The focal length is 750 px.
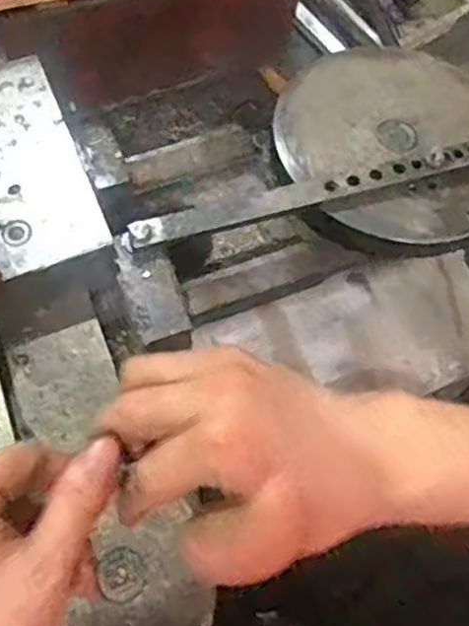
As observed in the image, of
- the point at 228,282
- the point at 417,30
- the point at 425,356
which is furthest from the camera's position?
the point at 417,30

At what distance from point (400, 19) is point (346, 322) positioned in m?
0.425

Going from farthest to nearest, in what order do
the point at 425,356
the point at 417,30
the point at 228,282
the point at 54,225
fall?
the point at 417,30, the point at 425,356, the point at 228,282, the point at 54,225

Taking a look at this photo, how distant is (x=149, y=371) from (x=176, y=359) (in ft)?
0.043

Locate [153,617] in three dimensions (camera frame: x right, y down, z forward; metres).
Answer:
(-0.043, 0.156, 0.409)

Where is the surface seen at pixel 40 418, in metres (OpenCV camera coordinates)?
(-0.118, 0.064, 0.456)

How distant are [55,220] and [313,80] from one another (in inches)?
10.25

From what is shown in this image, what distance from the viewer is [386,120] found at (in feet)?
1.973

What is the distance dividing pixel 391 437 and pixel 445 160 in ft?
1.029

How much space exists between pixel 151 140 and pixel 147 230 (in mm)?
267

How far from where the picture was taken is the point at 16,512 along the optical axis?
312 millimetres

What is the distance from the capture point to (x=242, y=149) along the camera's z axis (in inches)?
24.31

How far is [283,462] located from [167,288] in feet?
0.834

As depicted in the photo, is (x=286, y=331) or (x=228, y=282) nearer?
(x=228, y=282)

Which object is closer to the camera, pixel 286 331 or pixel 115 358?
pixel 115 358

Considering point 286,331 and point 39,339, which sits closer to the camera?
point 39,339

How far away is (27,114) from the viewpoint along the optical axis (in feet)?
1.660

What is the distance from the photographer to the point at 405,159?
575mm

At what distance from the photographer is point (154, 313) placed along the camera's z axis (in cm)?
51.2

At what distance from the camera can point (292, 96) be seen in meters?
0.603

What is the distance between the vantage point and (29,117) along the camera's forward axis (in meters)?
0.505

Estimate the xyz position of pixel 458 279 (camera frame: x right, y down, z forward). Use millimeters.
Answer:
(188, -31, 668)

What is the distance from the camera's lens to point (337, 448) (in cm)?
30.5
